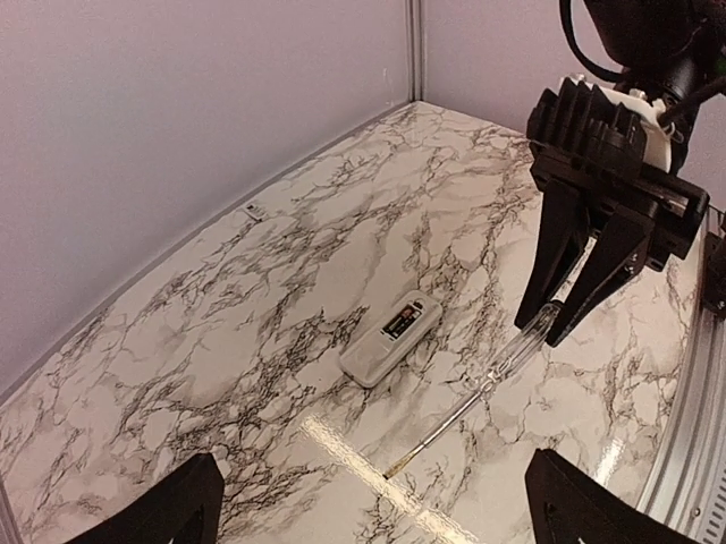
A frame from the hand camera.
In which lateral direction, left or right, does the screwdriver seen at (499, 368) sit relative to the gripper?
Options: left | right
right
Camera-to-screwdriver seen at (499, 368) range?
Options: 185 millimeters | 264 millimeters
185 millimeters
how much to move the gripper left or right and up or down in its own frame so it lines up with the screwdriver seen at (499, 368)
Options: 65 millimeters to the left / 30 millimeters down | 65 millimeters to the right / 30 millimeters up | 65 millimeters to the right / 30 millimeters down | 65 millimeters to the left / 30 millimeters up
65 millimeters to the right / 30 millimeters down
